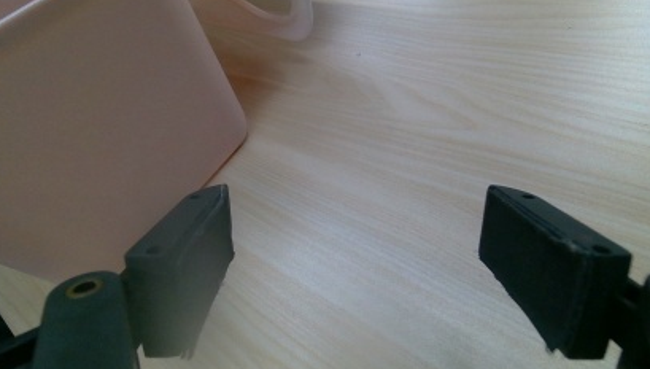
- Which one's nearer, the point at x=199, y=78 or the point at x=310, y=128?
- the point at x=199, y=78
- Distance of the point at x=18, y=268 from the lens? Use inches.
- 6.1 in
- I want to know how far the point at x=463, y=302 is from the camera. Use inches.
- 6.0 in
- Is the point at x=530, y=129 more distant from the camera than 5 in? (Y/N)
- Y
- Tell me the distance from the camera to the point at x=557, y=175. Use inches.
- 6.9 in
- how far between the point at x=468, y=352 and the point at x=530, y=129
Use inches.
- 5.0 in
- How far is it from the point at x=18, y=268 over to the point at x=310, y=128? Use inches.
- 6.6 in
- Find out if the point at x=468, y=352 is farther than 10 in from the camera
(Y/N)
- N
